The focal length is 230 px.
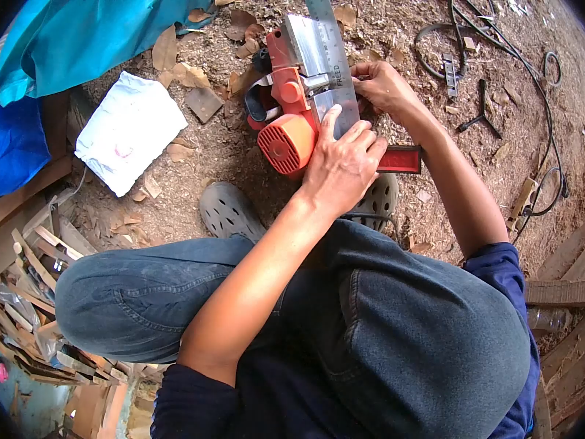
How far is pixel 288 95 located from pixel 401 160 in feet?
0.607

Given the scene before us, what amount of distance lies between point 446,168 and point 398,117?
0.099 m

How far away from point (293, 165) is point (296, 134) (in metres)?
0.040

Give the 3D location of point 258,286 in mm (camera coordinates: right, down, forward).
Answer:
(-39, 76, 248)

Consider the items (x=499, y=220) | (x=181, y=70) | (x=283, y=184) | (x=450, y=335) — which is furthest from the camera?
(x=283, y=184)

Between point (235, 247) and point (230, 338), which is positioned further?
point (235, 247)

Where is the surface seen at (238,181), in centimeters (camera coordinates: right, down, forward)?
(-11.4, -7.9, 45.8)

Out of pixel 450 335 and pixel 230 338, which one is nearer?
pixel 450 335

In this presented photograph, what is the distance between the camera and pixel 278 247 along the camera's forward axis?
0.260 metres

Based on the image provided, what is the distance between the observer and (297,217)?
0.267 meters

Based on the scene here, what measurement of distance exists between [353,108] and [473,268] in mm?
278

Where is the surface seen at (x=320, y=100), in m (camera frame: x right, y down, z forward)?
(0.037, -0.158, 0.269)

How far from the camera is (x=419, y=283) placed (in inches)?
5.79

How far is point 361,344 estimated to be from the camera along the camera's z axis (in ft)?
0.412

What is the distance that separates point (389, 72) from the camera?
0.251m

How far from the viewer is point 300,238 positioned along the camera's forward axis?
0.865 feet

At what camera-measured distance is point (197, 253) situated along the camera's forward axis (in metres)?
0.344

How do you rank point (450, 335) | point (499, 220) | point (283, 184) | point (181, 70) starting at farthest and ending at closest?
point (283, 184) > point (181, 70) > point (499, 220) > point (450, 335)

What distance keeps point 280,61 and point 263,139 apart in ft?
0.363

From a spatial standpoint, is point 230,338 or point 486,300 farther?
point 230,338

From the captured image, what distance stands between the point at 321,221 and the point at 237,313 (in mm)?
148

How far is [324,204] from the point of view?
27.1 centimetres

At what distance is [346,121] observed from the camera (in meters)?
0.308
